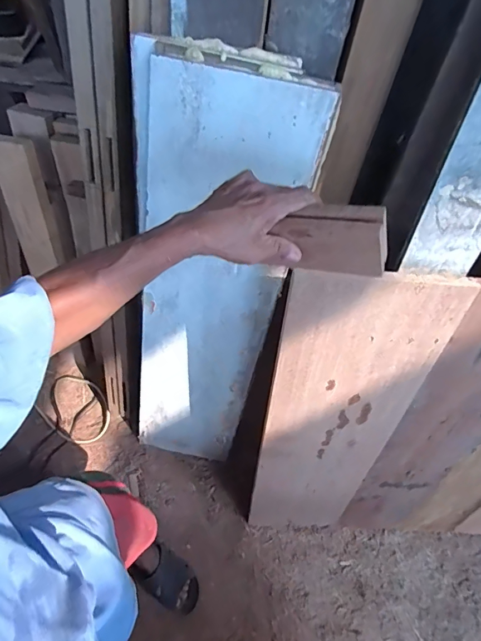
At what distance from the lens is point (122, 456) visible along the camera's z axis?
4.212 feet

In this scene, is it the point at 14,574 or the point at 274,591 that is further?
the point at 274,591

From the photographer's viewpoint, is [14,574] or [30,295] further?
[30,295]

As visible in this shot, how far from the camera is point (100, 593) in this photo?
0.502 m

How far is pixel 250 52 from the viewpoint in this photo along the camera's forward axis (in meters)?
0.565

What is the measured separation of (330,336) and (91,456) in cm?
96.1

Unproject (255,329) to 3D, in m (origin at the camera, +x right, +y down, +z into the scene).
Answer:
(0.035, 0.020, 0.894)

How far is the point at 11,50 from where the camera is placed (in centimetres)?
100.5

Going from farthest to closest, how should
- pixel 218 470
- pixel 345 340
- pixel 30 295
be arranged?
pixel 218 470, pixel 345 340, pixel 30 295

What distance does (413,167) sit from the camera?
0.709 metres

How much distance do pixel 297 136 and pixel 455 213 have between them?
26.3 cm

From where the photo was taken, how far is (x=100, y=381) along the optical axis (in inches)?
55.13

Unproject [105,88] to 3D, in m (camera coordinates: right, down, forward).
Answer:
(-0.244, -0.419, 0.714)

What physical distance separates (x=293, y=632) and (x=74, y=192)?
52.12 inches

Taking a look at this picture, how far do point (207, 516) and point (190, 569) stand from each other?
151 millimetres

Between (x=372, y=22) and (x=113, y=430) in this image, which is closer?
(x=372, y=22)

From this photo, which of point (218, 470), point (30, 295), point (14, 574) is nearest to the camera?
point (14, 574)

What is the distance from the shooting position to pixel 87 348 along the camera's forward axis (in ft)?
4.506

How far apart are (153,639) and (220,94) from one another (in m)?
1.340

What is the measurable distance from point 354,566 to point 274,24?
138.8cm

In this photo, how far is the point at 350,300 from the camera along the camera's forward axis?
0.609m

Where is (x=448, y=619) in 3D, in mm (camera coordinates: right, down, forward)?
(623, 894, 1179)

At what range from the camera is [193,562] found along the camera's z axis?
1195 mm
